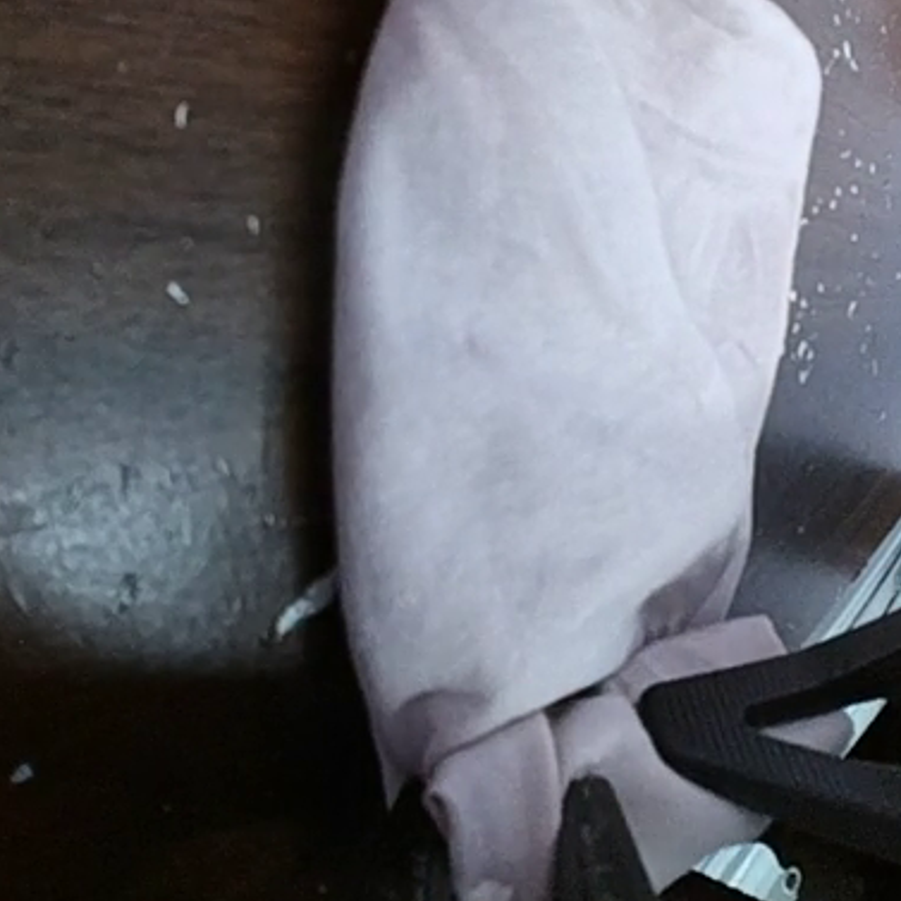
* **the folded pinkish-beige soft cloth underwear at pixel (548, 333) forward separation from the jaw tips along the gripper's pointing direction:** 18 mm
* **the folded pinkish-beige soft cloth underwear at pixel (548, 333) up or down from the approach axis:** up
